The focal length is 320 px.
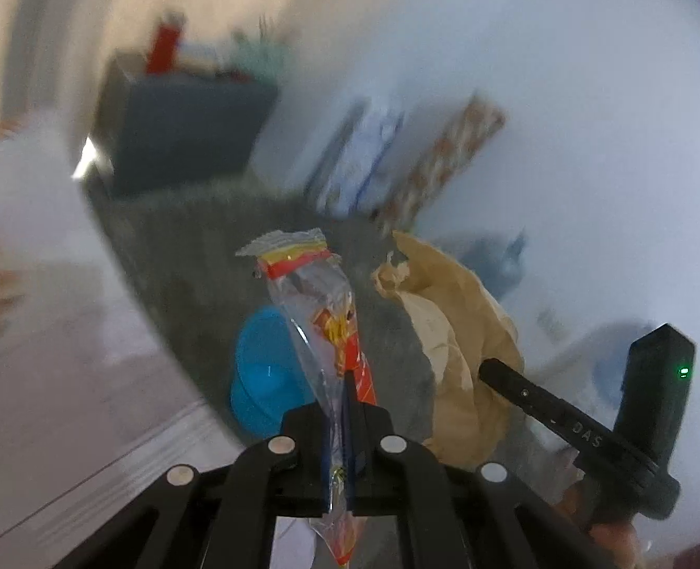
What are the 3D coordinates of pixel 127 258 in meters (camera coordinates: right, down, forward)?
(-0.541, -0.074, 0.651)

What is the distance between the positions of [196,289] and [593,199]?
149.7cm

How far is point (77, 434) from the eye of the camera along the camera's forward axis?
0.11m

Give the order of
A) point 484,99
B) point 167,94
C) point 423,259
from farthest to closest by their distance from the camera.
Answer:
point 484,99 → point 167,94 → point 423,259

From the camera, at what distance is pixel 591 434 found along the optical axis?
0.347 feet

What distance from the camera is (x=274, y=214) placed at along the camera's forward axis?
1097 millimetres

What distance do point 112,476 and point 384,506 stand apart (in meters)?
0.15

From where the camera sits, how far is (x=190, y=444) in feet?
0.50

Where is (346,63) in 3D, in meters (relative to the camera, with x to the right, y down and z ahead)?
(0.000, -0.745, 0.895)

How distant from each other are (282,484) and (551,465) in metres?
1.70

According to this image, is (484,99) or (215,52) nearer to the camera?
(215,52)

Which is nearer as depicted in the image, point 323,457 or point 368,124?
point 323,457

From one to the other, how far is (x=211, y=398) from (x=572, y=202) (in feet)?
4.78

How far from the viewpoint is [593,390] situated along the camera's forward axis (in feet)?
3.68

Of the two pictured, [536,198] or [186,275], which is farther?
[536,198]

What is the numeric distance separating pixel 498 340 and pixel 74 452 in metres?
0.25

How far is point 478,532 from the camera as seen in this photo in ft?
0.18

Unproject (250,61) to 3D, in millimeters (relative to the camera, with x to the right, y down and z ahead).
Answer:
(-296, -710, 803)

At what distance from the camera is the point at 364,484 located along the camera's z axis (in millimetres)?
66

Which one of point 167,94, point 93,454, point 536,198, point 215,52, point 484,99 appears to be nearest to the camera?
point 93,454

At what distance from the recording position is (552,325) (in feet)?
4.29

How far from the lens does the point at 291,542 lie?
14.3cm

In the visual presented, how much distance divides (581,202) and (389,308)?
95.7 cm
